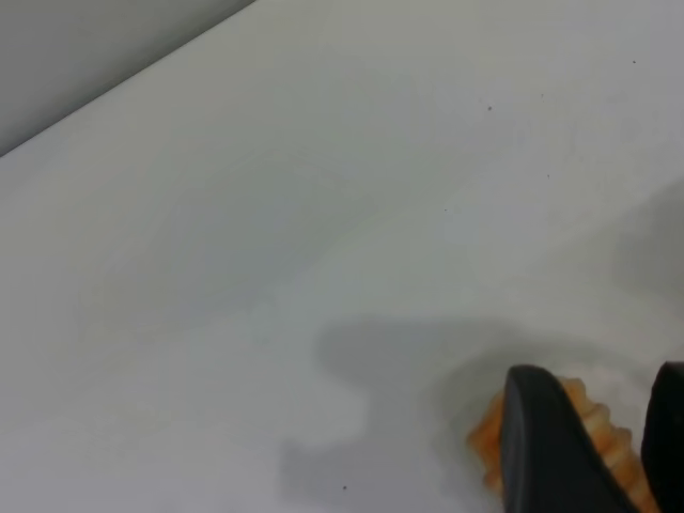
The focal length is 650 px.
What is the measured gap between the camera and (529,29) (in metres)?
0.35

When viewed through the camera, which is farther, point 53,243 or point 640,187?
point 53,243

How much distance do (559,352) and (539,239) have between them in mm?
56

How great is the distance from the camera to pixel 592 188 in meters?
0.33

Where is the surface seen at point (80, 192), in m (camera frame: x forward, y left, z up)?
(0.371, 0.151, 0.040)

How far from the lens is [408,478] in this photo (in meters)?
0.31

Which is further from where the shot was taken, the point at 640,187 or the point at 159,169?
the point at 159,169

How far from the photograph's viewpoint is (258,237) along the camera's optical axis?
349 mm

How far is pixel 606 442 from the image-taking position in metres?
0.27

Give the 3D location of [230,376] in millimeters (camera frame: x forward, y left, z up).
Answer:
(337, 61, -58)

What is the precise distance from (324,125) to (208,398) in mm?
157

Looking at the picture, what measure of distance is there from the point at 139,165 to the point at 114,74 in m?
0.07

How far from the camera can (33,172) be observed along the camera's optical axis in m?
0.38

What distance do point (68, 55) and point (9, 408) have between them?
0.19 m

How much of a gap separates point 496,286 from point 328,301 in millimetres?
85

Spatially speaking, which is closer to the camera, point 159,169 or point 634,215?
point 634,215

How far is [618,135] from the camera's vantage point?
0.33 metres

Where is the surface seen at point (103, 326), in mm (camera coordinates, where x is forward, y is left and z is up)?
(353, 132, -33)

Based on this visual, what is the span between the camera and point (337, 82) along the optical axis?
1.179ft

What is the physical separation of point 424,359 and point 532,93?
5.86 inches

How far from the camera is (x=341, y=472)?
319 mm
